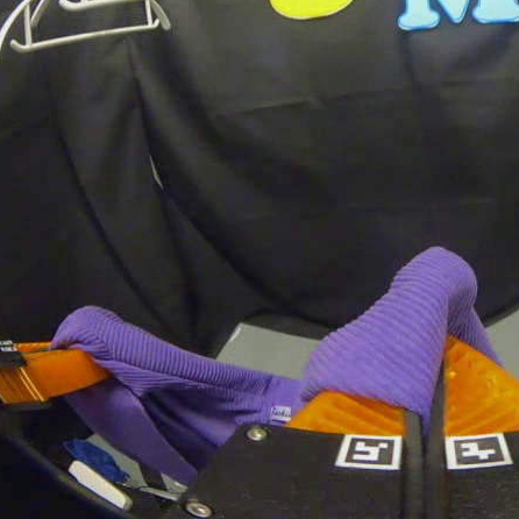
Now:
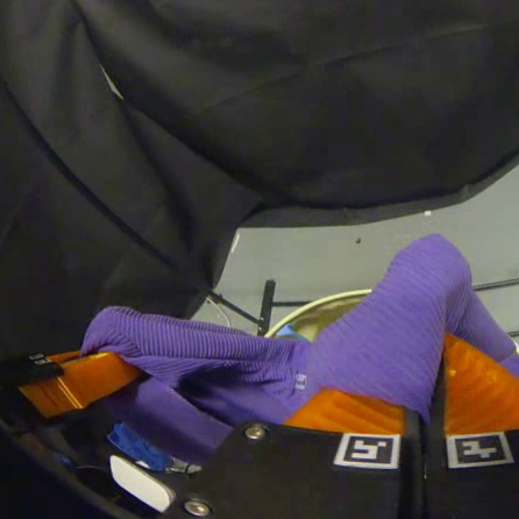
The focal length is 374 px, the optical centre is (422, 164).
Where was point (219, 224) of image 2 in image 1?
[224, 315]
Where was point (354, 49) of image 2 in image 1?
[378, 200]
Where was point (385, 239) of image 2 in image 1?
hidden
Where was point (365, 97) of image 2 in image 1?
[380, 243]
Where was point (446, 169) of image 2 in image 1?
hidden
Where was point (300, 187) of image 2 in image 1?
[305, 306]
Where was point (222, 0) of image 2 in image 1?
[271, 130]
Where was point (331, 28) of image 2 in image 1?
[361, 178]
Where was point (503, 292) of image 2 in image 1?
hidden
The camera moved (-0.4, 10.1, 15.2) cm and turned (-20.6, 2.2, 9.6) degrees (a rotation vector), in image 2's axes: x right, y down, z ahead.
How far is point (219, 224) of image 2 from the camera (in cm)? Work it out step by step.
Same point in image 1: (224, 315)
Lens distortion: too large to triangulate
Depth ≈ 120.1 cm
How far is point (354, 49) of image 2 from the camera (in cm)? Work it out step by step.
Same point in image 1: (378, 200)
Lens distortion: too large to triangulate
Depth ≈ 98.7 cm
